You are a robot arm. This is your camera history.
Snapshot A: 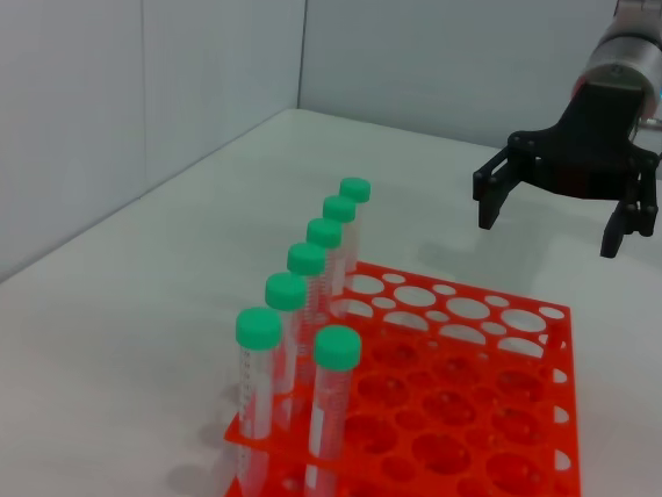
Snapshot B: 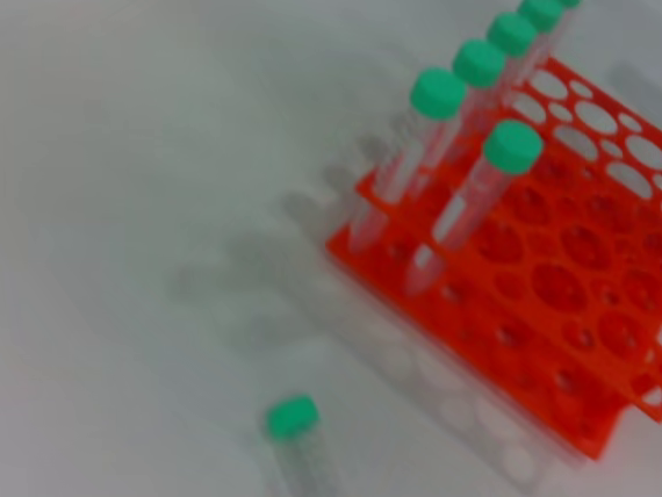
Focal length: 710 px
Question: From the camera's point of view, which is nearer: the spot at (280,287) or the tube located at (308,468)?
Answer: The tube located at (308,468).

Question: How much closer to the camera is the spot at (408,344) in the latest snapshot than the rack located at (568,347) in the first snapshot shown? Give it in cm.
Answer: 9.5 centimeters.

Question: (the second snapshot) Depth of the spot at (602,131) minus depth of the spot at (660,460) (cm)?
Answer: About 10.1 centimeters.

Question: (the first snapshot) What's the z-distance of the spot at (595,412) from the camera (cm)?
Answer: About 47.5 centimeters.

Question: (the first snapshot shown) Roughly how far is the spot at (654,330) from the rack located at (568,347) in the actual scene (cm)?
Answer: About 17.2 centimeters.

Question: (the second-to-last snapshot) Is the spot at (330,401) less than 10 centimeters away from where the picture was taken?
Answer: No.

